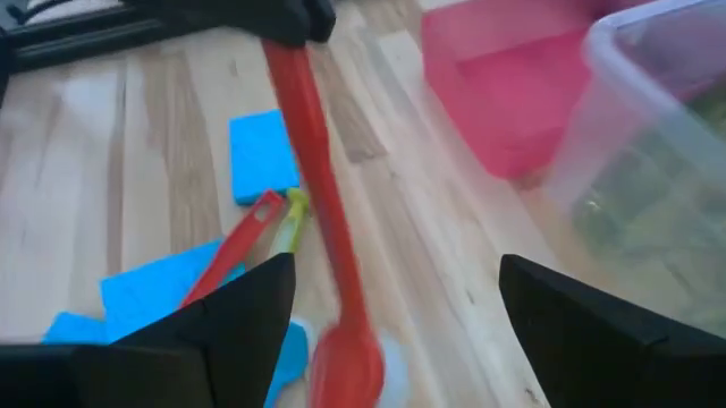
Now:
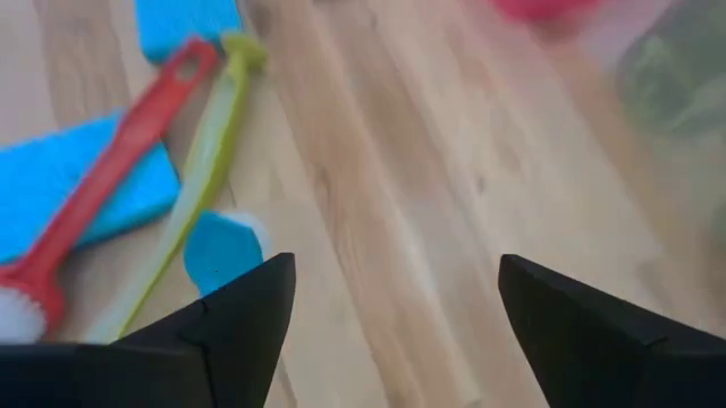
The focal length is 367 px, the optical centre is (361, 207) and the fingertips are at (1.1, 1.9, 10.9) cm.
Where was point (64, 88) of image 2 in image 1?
[179, 223]
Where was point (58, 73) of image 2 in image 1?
[176, 211]
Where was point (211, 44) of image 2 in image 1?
[280, 195]
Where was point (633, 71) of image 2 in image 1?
[585, 212]
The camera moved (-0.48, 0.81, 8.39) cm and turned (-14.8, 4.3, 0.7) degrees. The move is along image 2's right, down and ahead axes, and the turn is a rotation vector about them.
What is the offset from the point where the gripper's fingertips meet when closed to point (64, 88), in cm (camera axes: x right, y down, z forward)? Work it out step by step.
Match in image 1: (179, 223)
Lens distortion: small
Corrected for the turn = (179, 223) rotated by (14.8, -4.3, -0.7) degrees = (138, 128)
Shift in x = 138 − 64 = 74 px
Pixels from centre = 138 − 361 = -223 px
Depth = (focal length × move right − pixels from centre × move ahead) ÷ shift = (367 × (-0.48) − (-223) × 8.39) ÷ 74 = (-176.16 − (-1870.97)) ÷ 74 = 1694.81 ÷ 74 = 22.9 cm
Right of the camera ≈ -18.8 cm
Down from the camera ≈ -7.5 cm
Offset = (right, down, depth) − fingertips = (-18.8, -7.5, 22.9) − (1.1, 1.9, 10.9) = (-19.9, -9.4, 12.0) cm
Between the fingers? no
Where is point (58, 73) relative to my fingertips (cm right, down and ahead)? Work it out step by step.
Match in image 1: (176, 211)
Lens distortion: small
Corrected for the turn = (176, 211) rotated by (14.8, -4.3, -0.7) degrees = (133, 115)
Shift in x = 133 − 58 = 75 px
Pixels from centre = 133 − 361 = -228 px
Depth = (focal length × move right − pixels from centre × move ahead) ÷ shift = (367 × (-0.48) − (-228) × 8.39) ÷ 75 = (-176.16 − (-1912.92)) ÷ 75 = 1736.76 ÷ 75 = 23.2 cm
Right of the camera ≈ -19.4 cm
Down from the camera ≈ -8.6 cm
Offset = (right, down, depth) − fingertips = (-19.4, -8.6, 23.2) − (1.1, 1.9, 10.9) = (-20.5, -10.5, 12.3) cm
Between the fingers? no
